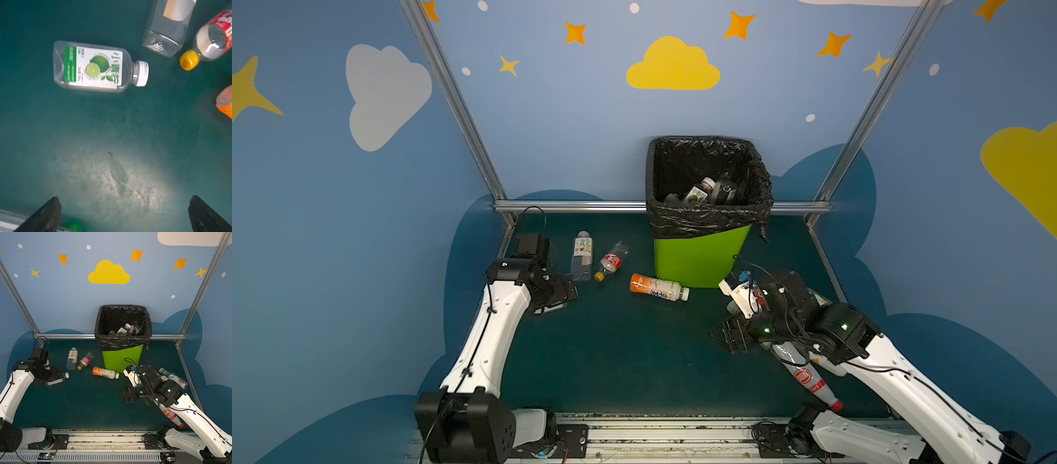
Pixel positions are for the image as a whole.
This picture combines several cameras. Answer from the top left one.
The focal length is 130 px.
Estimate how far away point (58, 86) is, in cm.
24.6
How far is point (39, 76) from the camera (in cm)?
24.0
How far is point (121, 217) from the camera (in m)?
0.291
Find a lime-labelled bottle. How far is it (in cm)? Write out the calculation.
Position in the image: (94, 67)
Edge pixels: (53, 63), (148, 73)
Size in pixels = √((148 − 53)² + (73 − 63)²) = 96 px
True size ≈ 15.8 cm
Depth = focal length × true size / size in pixels = 130 × 15.8 / 96 = 21.4 cm
